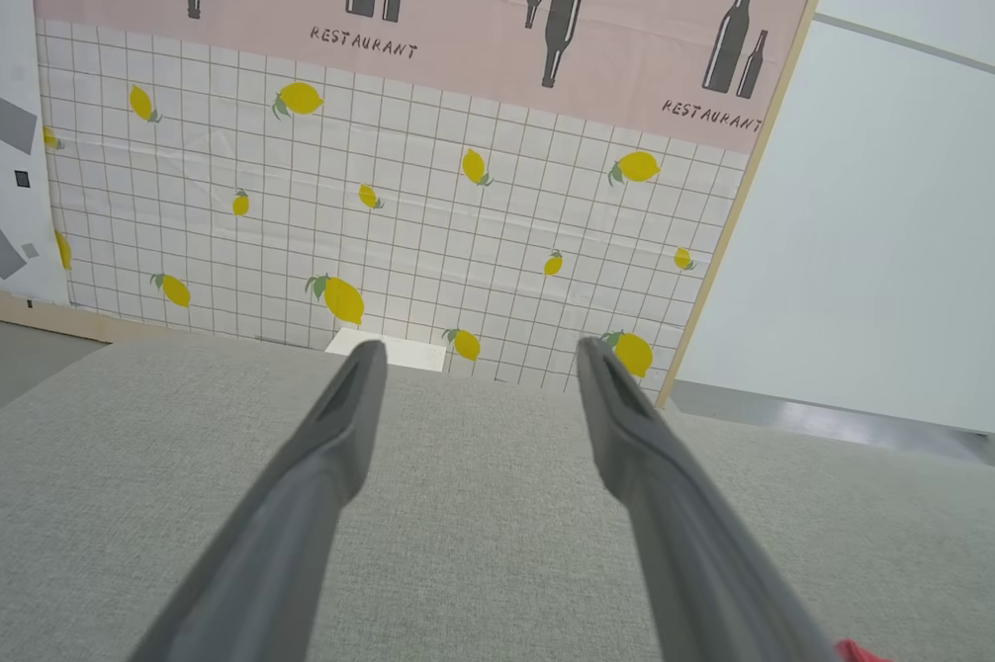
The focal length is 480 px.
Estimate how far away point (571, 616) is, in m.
0.241
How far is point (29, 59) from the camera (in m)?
0.808
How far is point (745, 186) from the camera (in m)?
0.843
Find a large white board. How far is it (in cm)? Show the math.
Position in the image: (900, 306)
Endpoints: (872, 411), (977, 71)
Apparent span = √((977 - 872)² + (411 - 71)²) = 356 px
Physical span ≈ 80.1 cm
Distance from the camera = focal length × physical span / apparent span = 480 × 80.1 / 356 = 108.0 cm
